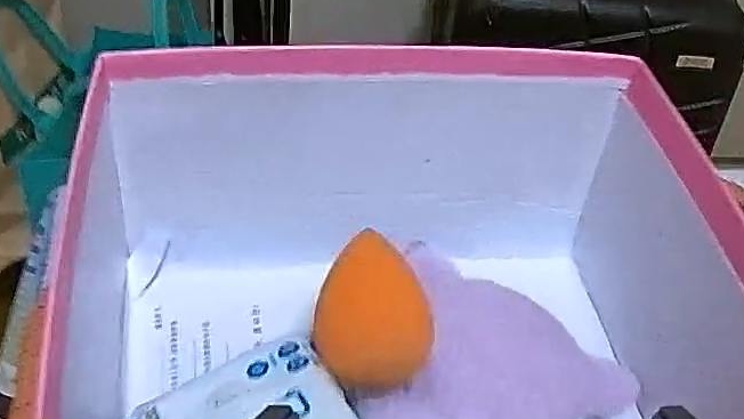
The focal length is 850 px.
Query: Tap the orange egg-shaped sponge on its right side, camera view. Does the orange egg-shaped sponge end up farther or closer, relative to the purple plush?
(A) closer
(B) farther
Result: B
Query: Would someone who claims the purple plush lies right of the image centre be mistaken?
(A) yes
(B) no
Result: B
Query: Would you be wrong to say the black suitcase @ (588, 6) is in neither the centre nor the left of the picture?
(A) yes
(B) no
Result: B
